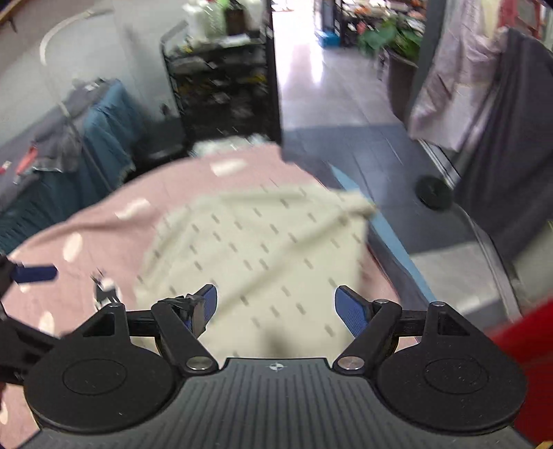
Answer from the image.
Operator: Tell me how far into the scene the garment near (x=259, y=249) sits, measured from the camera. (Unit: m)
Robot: 0.266 m
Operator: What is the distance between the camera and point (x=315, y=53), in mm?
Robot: 2824 mm
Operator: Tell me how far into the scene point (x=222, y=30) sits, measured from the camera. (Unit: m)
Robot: 0.646 m
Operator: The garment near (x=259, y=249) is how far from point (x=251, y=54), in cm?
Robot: 67.7 cm
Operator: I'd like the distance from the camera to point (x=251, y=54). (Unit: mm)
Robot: 662 mm
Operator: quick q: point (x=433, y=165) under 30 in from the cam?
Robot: no
